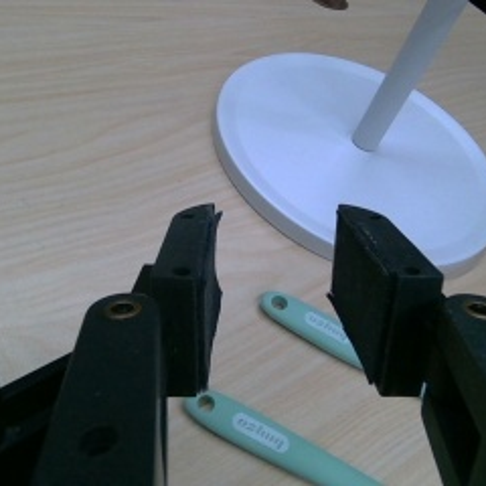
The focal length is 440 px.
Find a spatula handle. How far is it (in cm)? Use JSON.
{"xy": [314, 327], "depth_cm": 21.0}
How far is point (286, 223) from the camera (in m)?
0.245
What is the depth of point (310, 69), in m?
0.347
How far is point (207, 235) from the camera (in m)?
0.098
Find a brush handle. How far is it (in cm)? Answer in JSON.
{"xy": [264, 436], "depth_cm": 17.5}
